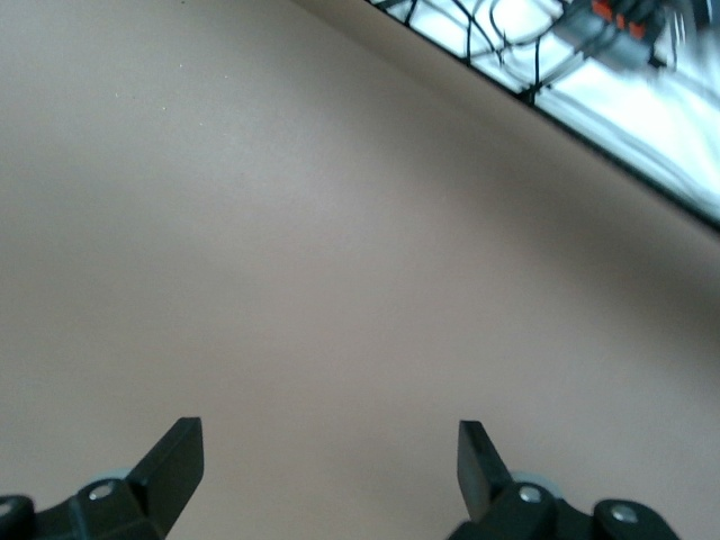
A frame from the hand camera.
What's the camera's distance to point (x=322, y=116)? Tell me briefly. Point (x=322, y=116) sits about 454 mm away.
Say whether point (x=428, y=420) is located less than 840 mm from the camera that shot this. yes
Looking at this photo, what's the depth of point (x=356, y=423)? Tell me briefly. Looks like 435 mm.
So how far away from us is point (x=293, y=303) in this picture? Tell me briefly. Estimated at 445 mm.
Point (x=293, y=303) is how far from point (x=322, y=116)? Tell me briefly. Approximately 197 mm.
